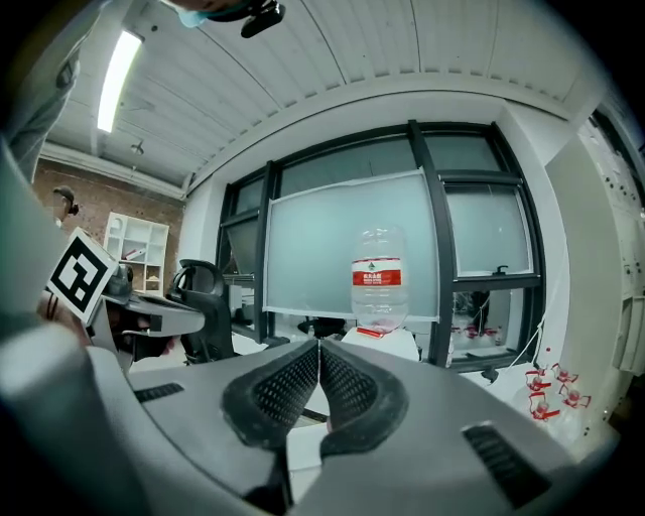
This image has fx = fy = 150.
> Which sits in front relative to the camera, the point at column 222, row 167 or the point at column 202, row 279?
the point at column 202, row 279
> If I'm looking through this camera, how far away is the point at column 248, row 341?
151.2 centimeters
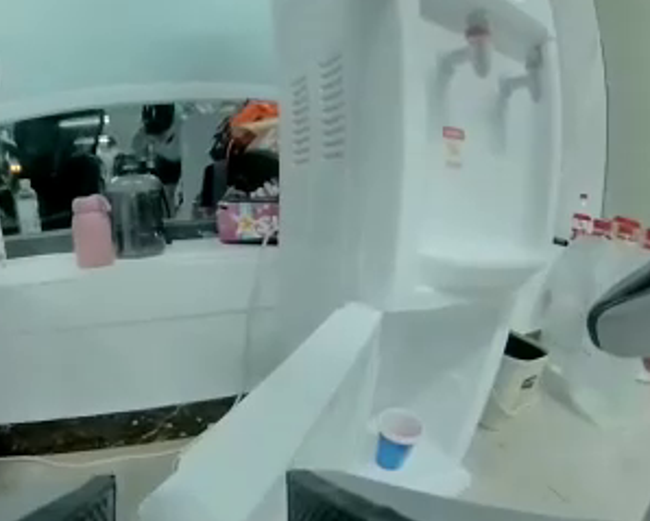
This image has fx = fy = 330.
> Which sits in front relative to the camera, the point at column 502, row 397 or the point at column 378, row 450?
the point at column 378, row 450
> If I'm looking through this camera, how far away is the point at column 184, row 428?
56.1 centimeters
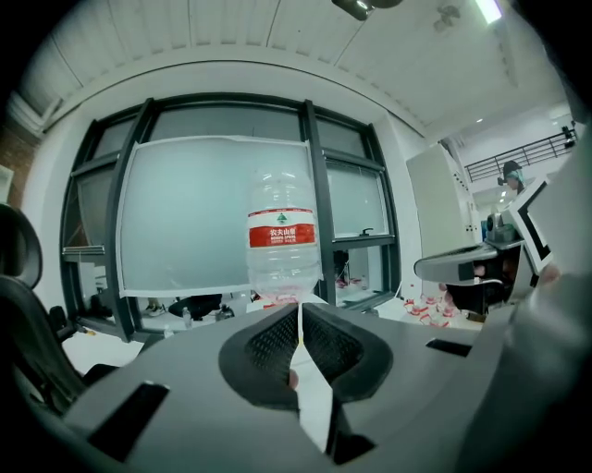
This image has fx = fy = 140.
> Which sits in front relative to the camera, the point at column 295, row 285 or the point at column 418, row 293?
the point at column 295, row 285
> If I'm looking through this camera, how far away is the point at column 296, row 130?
115.0 centimeters
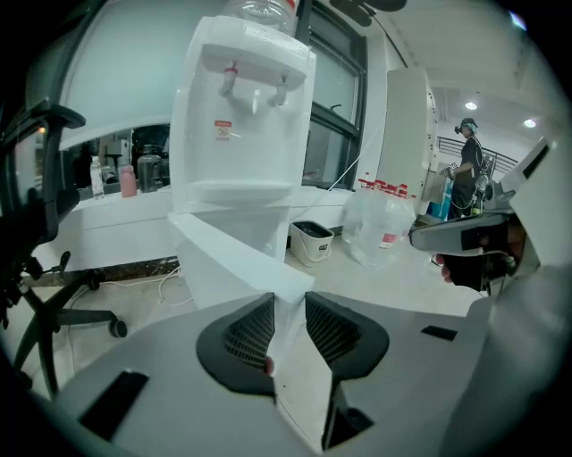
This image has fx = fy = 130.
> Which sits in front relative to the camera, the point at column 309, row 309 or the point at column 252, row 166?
the point at column 309, row 309
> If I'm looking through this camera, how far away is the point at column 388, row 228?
64.9 centimeters
